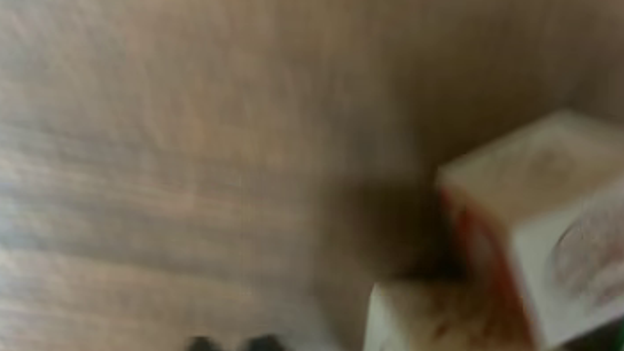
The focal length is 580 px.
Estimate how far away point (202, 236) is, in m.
0.126
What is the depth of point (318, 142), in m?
0.122
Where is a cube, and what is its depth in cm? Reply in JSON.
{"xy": [561, 195], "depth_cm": 9.9}
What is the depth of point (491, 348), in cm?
11.0
